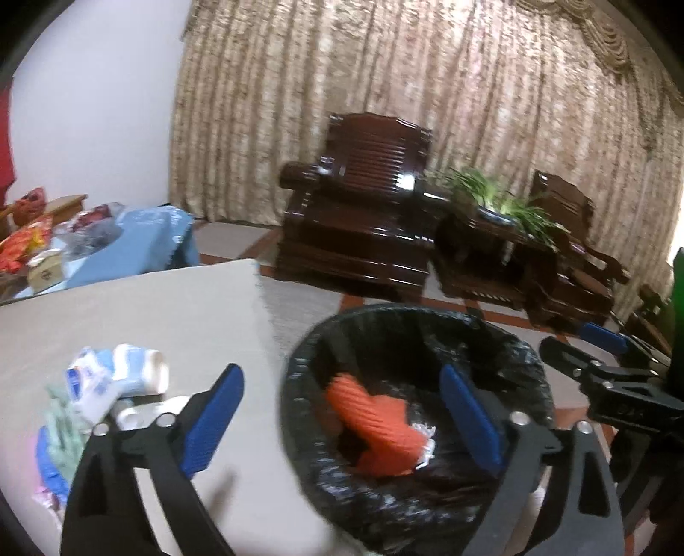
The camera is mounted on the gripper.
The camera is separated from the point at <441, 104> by 4.7 feet.
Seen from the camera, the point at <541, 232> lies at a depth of 4.2 feet.
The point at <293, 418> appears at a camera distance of 0.7 feet.
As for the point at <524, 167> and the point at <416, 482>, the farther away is the point at <524, 167>.
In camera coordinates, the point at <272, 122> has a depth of 5.6 feet.
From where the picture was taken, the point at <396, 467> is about 0.9 feet away.
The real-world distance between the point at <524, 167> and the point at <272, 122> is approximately 6.5 feet.
